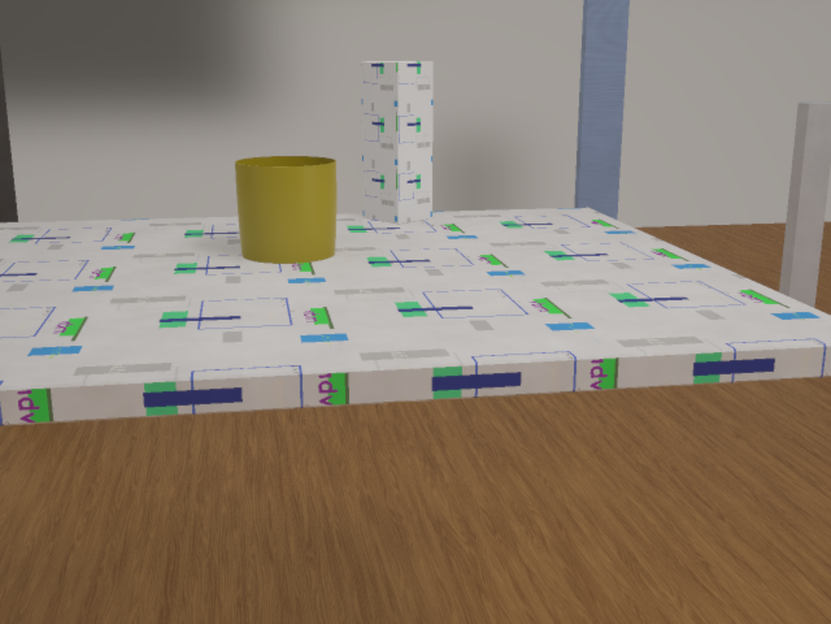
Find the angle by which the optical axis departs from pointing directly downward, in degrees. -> 75°
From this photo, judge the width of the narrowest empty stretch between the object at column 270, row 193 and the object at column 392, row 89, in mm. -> 187 millimetres
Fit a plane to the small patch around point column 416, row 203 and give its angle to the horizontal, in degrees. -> 90°
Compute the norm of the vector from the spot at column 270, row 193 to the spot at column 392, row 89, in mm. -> 322 millimetres
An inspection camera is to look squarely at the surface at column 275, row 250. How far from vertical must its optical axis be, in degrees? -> 86°
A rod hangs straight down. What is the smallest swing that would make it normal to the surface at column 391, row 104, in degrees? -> 90°
